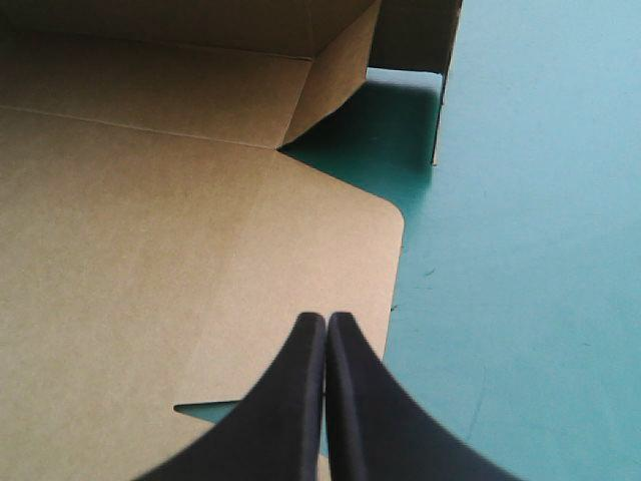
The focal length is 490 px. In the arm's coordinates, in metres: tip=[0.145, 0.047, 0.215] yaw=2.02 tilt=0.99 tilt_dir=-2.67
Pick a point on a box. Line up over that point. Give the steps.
Box: at (151, 252)
Where the gripper would land: (326, 456)
Gap right in the picture ≈ -0.105 m
Gap up in the picture ≈ 0.109 m
Picture right, in the arm's axes = (cos(yaw), sin(yaw)) = (cos(2.02), sin(2.02)) = (-0.434, 0.901)
Picture up, in the arm's axes = (-sin(yaw), cos(yaw)) = (-0.901, -0.434)
Move = gap right * picture right + gap up * picture up = -0.105 * (-0.434, 0.901) + 0.109 * (-0.901, -0.434) = (-0.053, -0.142) m
Goal = tip + move = (0.145, 0.047) + (-0.053, -0.142) = (0.092, -0.095) m
Length of the move = sqrt((-0.053)^2 + (-0.142)^2) = 0.152 m
Lined up to begin with (within 0.02 m)? 0.152 >= 0.02, so no
